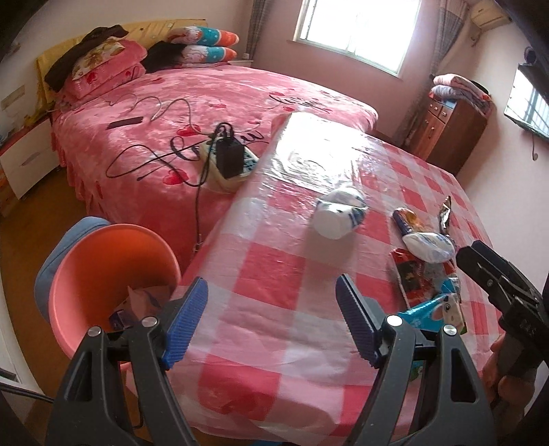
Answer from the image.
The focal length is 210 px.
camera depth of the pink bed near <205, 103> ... 73.8 centimeters
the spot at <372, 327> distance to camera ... 7.1 centimeters
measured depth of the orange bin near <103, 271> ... 27.1 centimeters
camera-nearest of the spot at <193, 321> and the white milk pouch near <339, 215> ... the spot at <193, 321>
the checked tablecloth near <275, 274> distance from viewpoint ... 18.8 centimeters
